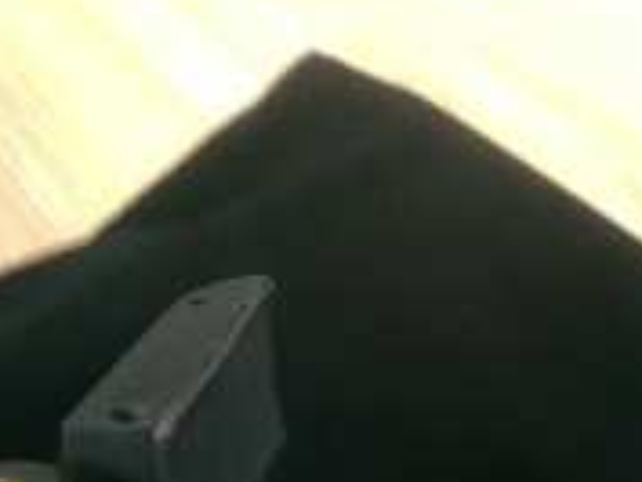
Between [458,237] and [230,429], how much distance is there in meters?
0.122

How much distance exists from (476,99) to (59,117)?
0.125 m

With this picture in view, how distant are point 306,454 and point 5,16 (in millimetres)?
197

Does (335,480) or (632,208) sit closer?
(335,480)

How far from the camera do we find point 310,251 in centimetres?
20.3

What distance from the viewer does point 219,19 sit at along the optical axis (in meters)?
0.268

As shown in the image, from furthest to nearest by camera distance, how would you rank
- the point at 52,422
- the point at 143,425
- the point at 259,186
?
the point at 259,186 → the point at 52,422 → the point at 143,425

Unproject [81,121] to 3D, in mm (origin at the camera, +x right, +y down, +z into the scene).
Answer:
(-70, -35, 250)

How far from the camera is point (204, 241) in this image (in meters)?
0.211

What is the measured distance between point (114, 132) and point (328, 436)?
4.73 inches

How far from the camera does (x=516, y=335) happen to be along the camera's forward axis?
17.7cm

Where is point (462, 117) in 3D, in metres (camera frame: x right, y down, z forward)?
(0.041, -0.035, 0.224)

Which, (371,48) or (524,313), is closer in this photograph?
(524,313)

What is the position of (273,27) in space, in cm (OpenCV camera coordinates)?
(-1.4, -6.8, 26.2)

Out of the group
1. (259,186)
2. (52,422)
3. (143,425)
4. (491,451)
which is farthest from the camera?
(259,186)

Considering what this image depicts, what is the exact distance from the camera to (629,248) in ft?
0.610

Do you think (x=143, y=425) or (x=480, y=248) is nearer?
(x=143, y=425)

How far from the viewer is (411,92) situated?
0.762 feet

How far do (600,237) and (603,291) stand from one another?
17mm

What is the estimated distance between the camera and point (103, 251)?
212 mm

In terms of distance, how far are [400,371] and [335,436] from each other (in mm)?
21

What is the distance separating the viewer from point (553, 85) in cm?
22.7

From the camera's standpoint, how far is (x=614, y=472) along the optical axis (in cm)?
15.3
